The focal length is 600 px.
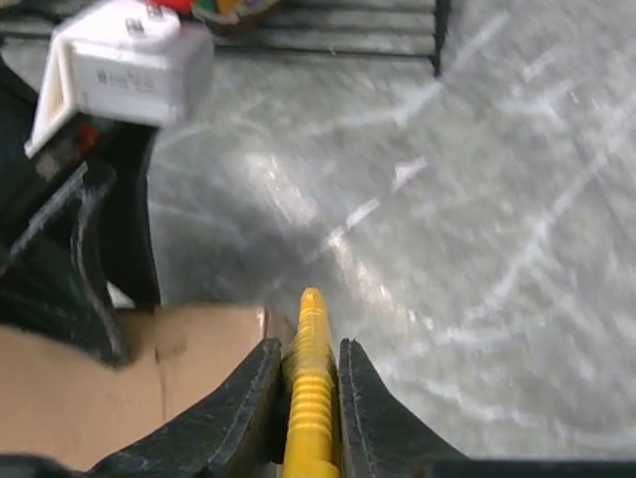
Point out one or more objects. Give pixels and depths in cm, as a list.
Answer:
- box (77, 391): 30.8 cm

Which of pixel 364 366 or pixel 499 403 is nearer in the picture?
pixel 364 366

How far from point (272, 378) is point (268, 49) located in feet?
1.100

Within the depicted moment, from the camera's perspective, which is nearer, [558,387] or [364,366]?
[364,366]

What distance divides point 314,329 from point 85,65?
0.416 feet

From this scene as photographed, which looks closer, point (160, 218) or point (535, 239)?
point (535, 239)

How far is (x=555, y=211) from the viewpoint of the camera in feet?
1.157

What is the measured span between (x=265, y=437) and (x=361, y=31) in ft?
1.162

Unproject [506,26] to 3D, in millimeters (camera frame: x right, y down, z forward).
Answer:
(122, -137, 390)

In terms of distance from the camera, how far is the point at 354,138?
1.273 ft

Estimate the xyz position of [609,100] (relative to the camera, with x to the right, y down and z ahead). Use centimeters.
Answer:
(17.9, -8.4, 36.5)

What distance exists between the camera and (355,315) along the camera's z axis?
357mm

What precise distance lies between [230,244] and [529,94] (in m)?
0.211

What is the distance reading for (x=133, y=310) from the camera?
0.318 metres

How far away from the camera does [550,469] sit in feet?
0.106

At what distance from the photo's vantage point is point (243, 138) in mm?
402

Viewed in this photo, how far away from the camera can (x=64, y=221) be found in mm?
246

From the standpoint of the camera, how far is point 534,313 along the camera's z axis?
339 mm
